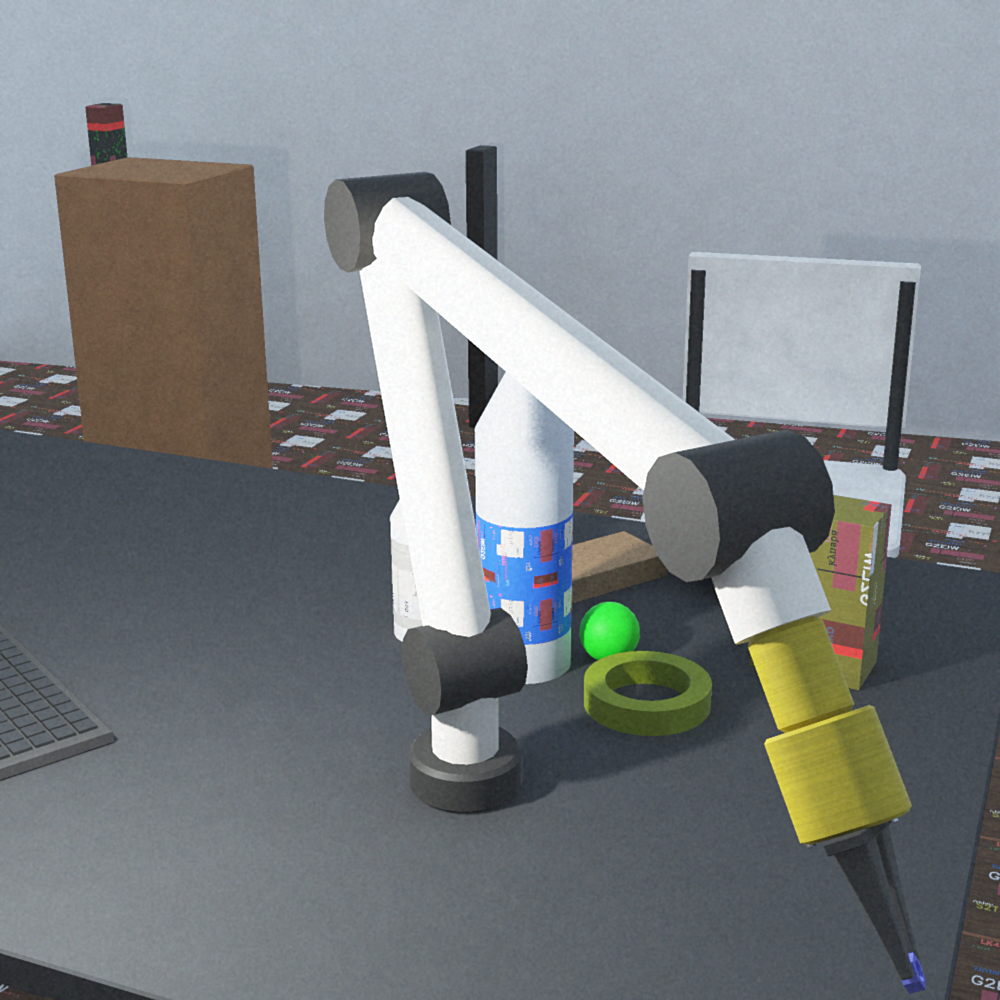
what is distance between the bottle seen at <527, 521> and the ball seen at <609, 630>
(Unit: metres)
0.14 m

Which is nearer in depth, the ball seen at <609, 630> or the surface at <774, 494>?
the surface at <774, 494>

Where along the depth axis is the surface at <686, 472>, counting from the camera? (Unit: metres)
0.77 m

Tell me how far into the scene the bottle seen at <527, 521> sits, measured from the camera. (Unit: metres)
1.30 m

Is the surface at <702, 588> less than 0.74 m away from where the picture was taken? Reply YES or NO.
NO

How far is the surface at <263, 248> from where the picture was taken? (Unit: metres)
4.80 m

camera to the surface at <138, 986> distance pls
(Unit: metres)
0.97 m

